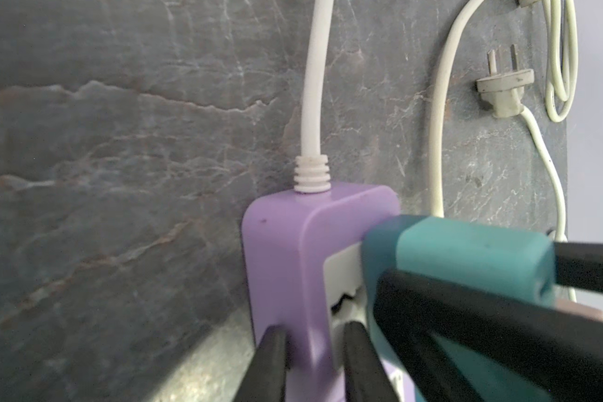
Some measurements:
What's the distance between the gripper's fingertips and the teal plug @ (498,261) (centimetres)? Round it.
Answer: It measures 6 centimetres.
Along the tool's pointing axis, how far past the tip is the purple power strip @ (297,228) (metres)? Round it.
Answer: 0.01 metres in the pointing direction.
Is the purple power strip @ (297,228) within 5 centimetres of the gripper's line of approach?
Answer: Yes
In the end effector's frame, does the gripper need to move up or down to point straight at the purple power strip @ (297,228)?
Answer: Go up.
